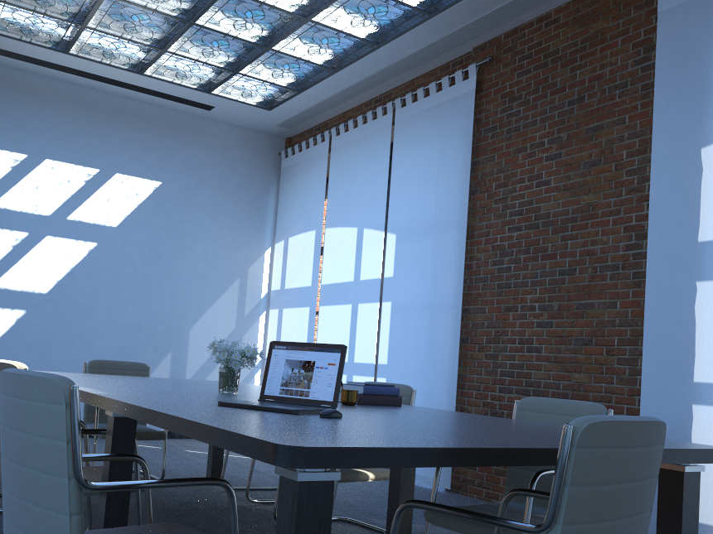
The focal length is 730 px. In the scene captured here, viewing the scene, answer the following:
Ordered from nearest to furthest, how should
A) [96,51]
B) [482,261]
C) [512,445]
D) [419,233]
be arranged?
[512,445]
[482,261]
[419,233]
[96,51]

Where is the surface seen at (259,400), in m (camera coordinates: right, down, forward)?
(-0.41, 0.57, 3.10)

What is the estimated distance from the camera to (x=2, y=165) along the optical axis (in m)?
8.02

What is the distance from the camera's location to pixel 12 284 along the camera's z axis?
314 inches

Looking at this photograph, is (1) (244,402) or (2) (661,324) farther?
(2) (661,324)

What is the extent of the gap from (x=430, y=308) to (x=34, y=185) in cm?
465

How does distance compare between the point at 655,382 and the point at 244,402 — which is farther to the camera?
the point at 655,382

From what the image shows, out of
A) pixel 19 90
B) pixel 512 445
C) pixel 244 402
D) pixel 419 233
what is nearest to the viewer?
pixel 512 445

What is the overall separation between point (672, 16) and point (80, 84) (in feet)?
20.8

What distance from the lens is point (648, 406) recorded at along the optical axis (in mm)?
4684

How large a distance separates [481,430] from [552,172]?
3675mm

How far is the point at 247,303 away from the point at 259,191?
1.47m

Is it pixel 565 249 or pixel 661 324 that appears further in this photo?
pixel 565 249

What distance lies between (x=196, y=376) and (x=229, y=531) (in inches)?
196

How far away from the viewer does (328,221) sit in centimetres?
851

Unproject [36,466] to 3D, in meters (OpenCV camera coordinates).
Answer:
(-0.87, 0.54, 1.97)

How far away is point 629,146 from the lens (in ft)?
17.1

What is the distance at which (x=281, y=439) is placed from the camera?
1769 millimetres

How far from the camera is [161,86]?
8401 mm

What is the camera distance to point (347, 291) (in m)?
7.96

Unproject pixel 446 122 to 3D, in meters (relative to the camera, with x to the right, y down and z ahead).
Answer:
(0.83, -1.34, 6.91)

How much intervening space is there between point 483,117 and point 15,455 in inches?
209

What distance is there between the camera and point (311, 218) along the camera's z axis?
8878 mm
